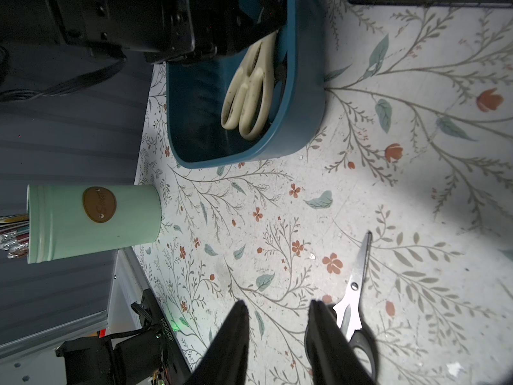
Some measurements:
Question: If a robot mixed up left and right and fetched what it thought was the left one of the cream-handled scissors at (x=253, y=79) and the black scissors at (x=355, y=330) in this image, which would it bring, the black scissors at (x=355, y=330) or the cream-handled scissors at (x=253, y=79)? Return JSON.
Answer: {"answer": "the black scissors"}

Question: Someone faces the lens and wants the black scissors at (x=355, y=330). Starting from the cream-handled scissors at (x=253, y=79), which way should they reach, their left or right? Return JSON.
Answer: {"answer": "left"}

